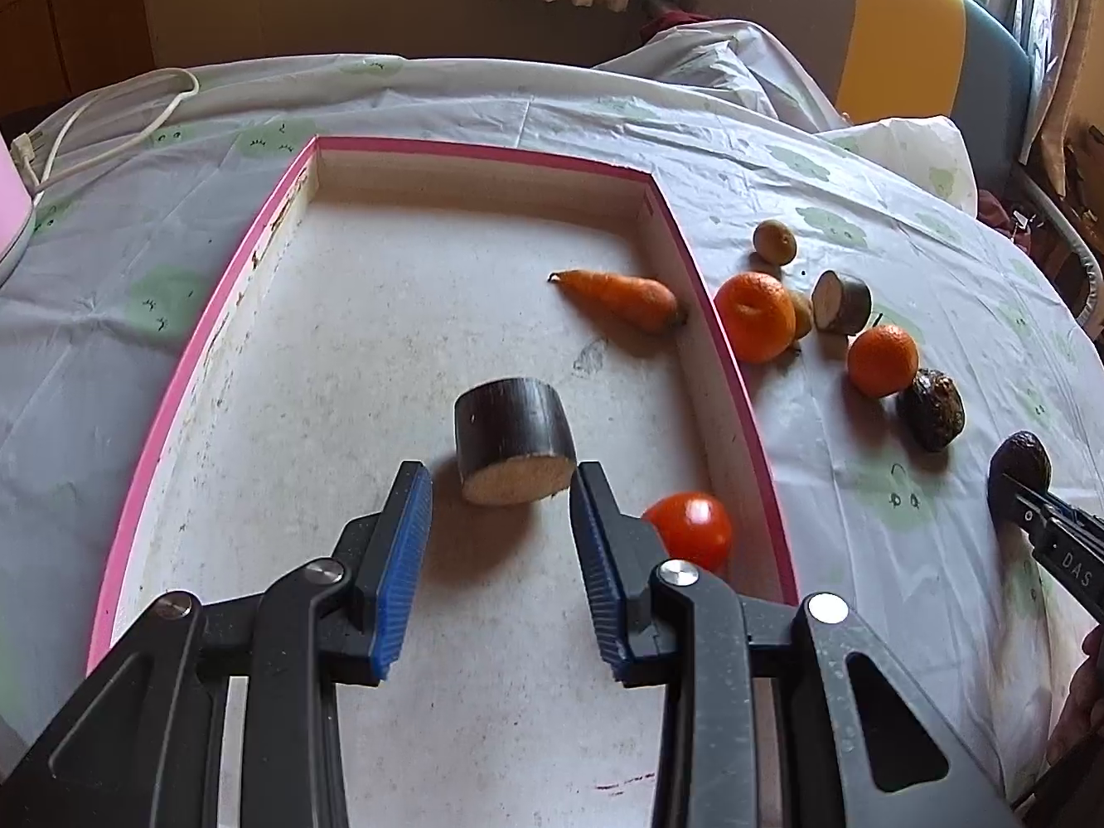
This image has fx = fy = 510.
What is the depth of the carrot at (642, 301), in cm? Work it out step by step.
Physical size ≈ 5.3 cm
Endpoints: (577, 269), (683, 322)
Size in pixels = √((683 − 577)² + (322 − 269)²) = 119 px
Depth = focal length × physical size ÷ size in pixels = 510 × 5.3 ÷ 119 = 22.7 cm
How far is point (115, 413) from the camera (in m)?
0.16
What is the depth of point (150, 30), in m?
1.09
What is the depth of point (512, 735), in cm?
10.9
